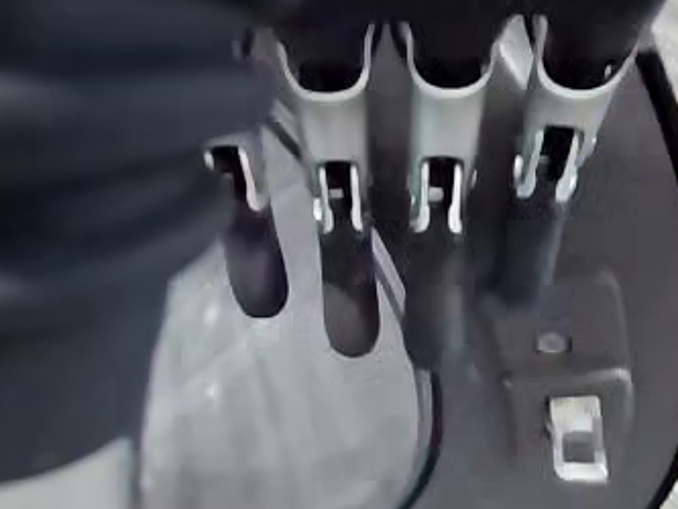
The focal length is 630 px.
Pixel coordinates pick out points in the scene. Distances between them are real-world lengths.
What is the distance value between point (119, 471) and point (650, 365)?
0.542ft

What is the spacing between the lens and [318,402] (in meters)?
0.225

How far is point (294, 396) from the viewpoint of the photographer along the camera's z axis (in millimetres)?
226

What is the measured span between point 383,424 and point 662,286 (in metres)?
0.105

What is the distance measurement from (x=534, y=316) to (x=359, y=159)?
10.3cm

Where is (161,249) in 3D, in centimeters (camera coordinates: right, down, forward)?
(-1.9, 0.0, 7.5)

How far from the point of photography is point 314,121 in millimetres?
131

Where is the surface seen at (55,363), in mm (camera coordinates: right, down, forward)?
(-30, 12, 73)

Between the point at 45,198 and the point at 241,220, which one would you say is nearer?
the point at 45,198

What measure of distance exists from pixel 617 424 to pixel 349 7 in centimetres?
17.7

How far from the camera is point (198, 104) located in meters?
0.069

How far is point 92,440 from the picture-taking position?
3.21 inches

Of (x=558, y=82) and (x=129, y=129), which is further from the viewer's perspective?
(x=558, y=82)

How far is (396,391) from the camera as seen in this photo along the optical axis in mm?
217

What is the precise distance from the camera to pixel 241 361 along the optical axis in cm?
22.4

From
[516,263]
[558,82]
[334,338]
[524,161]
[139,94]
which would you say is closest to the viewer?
[139,94]

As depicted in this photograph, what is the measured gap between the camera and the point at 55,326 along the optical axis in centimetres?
7.0

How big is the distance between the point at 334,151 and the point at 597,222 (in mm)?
98

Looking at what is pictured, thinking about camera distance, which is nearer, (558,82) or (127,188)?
(127,188)

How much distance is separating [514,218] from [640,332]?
66 millimetres

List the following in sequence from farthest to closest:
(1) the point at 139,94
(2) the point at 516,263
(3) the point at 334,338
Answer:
(3) the point at 334,338 > (2) the point at 516,263 > (1) the point at 139,94

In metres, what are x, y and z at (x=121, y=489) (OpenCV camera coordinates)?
(-0.030, 0.032, 0.088)

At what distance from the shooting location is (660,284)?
0.590 ft
